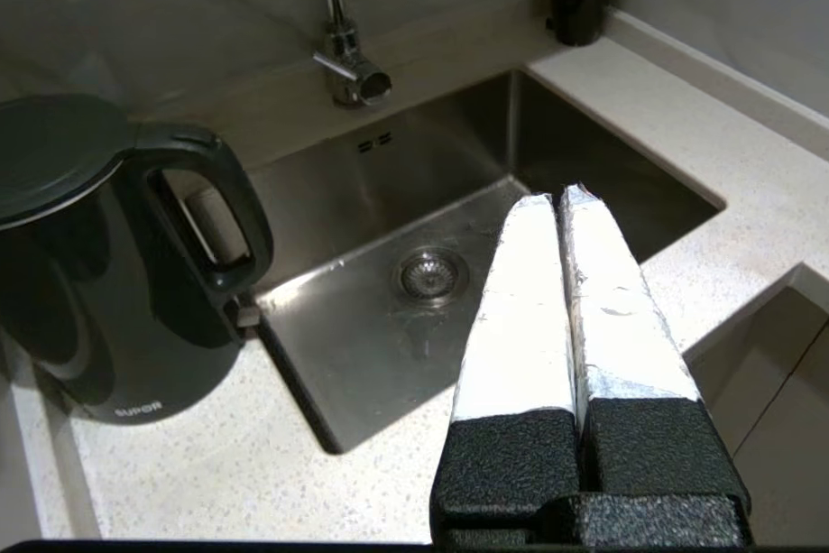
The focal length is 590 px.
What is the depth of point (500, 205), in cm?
98.8
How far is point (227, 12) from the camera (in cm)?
69.5
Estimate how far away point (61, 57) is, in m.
0.62
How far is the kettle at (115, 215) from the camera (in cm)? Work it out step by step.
Real size ≈ 18.7 cm
Edges: (1, 330), (203, 128)
Size in the image = √((203 - 1)² + (330 - 128)²) = 286 px
Distance from the camera = focal length × real size / size in the image = 590 × 18.7 / 286 = 38.6 cm
